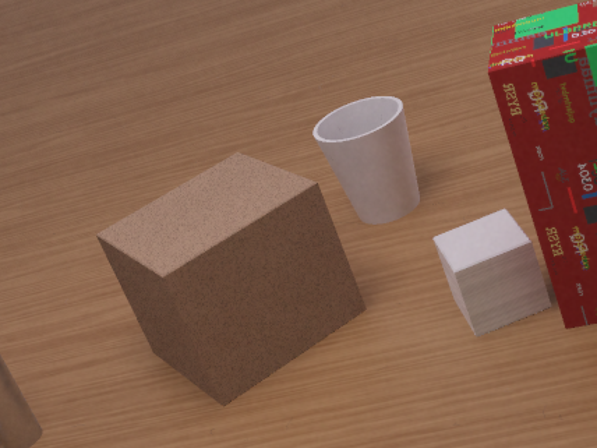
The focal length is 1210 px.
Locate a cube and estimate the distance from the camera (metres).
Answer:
(493,272), 0.694 metres

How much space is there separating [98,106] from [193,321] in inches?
26.84

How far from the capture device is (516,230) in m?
0.704

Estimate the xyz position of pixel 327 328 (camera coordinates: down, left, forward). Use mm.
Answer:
(66, -18, 768)

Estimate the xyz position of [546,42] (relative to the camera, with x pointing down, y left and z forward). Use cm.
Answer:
(-9.4, -12.8, 62.1)

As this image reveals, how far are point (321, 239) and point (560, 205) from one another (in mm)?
165

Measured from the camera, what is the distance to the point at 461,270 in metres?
0.690

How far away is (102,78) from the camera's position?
4.732 ft

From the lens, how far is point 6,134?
4.528 ft

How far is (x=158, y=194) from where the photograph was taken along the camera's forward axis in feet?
3.516

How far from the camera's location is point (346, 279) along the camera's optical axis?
76.8 centimetres

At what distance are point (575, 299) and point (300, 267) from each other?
171 millimetres

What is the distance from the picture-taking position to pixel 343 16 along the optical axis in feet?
4.377

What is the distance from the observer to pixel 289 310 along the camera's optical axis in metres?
0.751

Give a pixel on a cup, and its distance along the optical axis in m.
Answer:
(371, 157), 0.843 m
